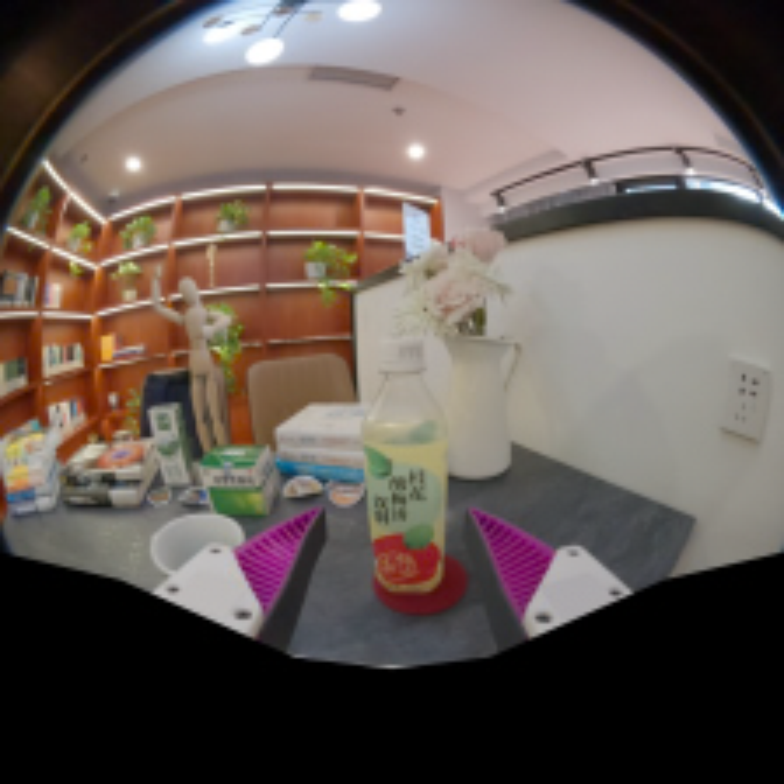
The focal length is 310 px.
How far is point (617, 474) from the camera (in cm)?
34.6
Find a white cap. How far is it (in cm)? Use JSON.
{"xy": [397, 355], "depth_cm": 18.7}
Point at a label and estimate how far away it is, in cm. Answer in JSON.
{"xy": [407, 484], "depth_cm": 18.3}
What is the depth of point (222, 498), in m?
0.328
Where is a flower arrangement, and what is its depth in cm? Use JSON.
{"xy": [449, 288], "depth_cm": 36.1}
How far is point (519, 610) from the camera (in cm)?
6.5
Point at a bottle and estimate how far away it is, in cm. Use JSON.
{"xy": [404, 435], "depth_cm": 18.0}
